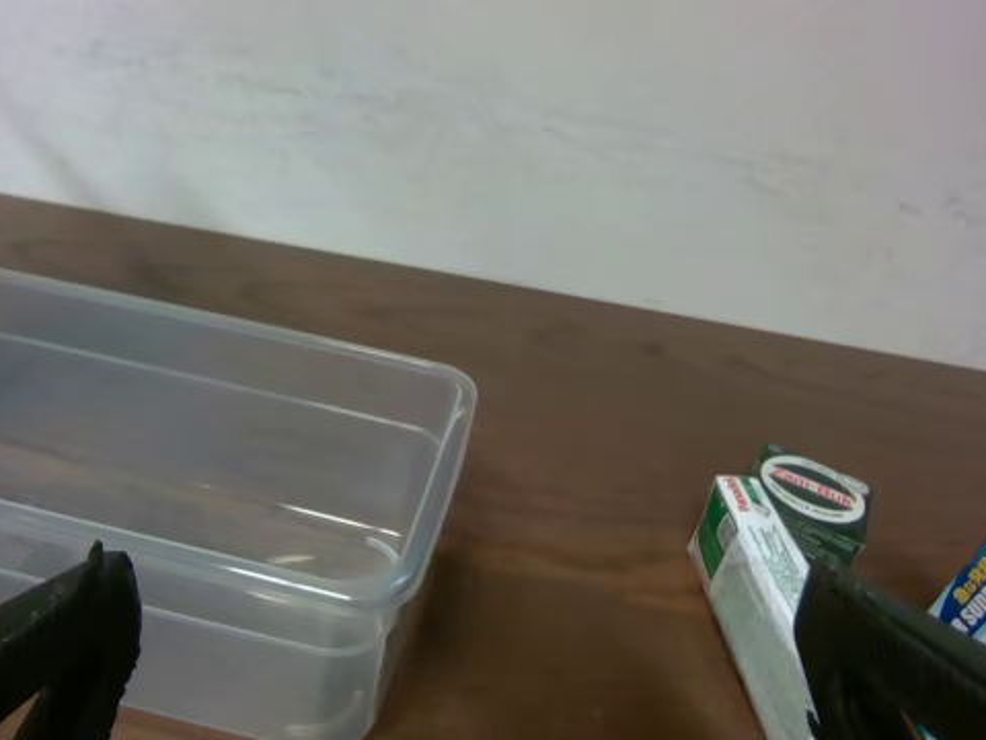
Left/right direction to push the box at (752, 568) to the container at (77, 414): left.
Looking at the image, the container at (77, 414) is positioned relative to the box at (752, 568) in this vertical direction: up.
